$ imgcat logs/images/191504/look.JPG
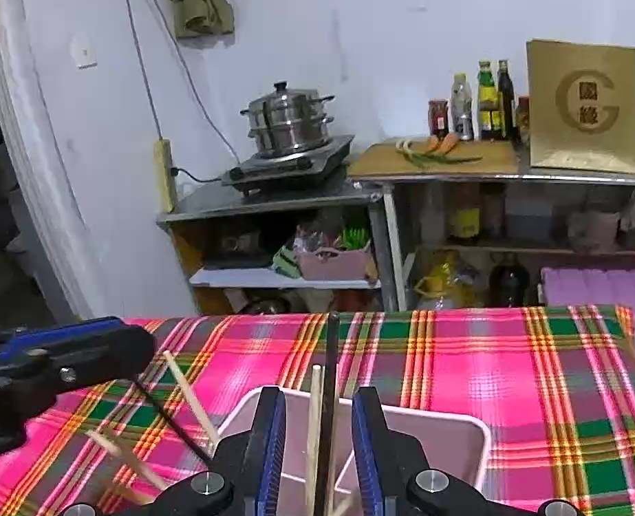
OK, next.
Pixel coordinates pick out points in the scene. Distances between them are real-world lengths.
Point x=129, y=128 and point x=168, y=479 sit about 1.122 m from each other.
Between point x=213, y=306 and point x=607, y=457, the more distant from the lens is point x=213, y=306.
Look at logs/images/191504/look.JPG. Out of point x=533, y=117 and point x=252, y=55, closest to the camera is point x=533, y=117.
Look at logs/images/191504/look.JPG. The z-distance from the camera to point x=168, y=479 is 0.353 m.
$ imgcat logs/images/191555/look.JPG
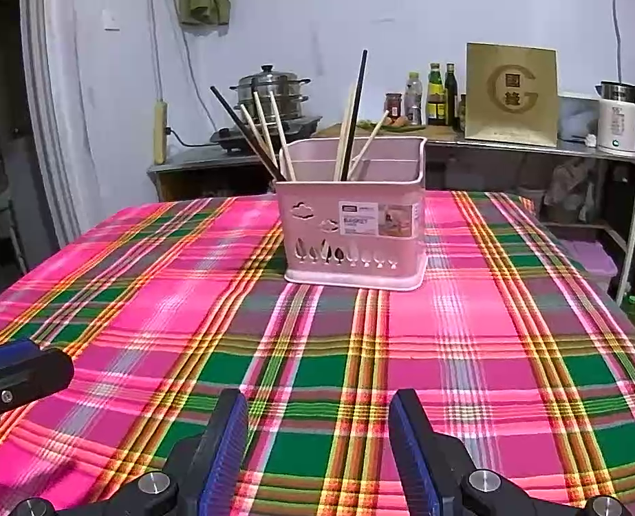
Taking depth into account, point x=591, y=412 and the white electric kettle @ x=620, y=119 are 1.226 m apart.
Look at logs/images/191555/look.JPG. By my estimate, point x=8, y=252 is 2.432 m from the camera.
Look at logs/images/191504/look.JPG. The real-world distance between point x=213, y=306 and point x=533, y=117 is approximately 1.247 m.
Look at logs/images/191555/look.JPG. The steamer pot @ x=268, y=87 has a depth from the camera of 1.437 m.
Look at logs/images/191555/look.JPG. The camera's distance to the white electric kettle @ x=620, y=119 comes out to 1.021 m.
